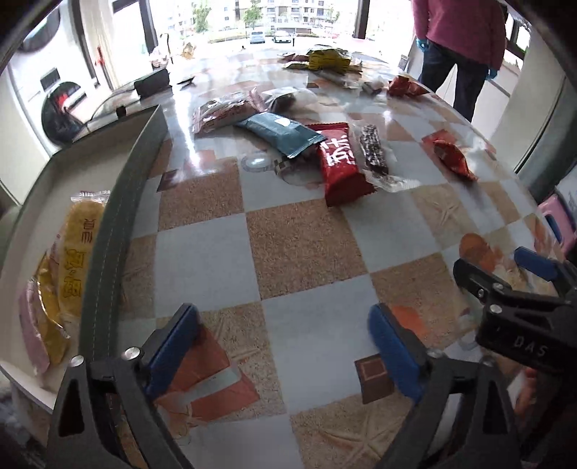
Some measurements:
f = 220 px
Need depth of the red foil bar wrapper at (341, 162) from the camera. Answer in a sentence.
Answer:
It's 145 millimetres away.
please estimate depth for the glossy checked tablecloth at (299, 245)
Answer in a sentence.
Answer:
It's about 137 millimetres away.
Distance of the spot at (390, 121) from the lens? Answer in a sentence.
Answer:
Its depth is about 219 millimetres.
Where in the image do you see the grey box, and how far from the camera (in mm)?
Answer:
(119, 216), 123 millimetres
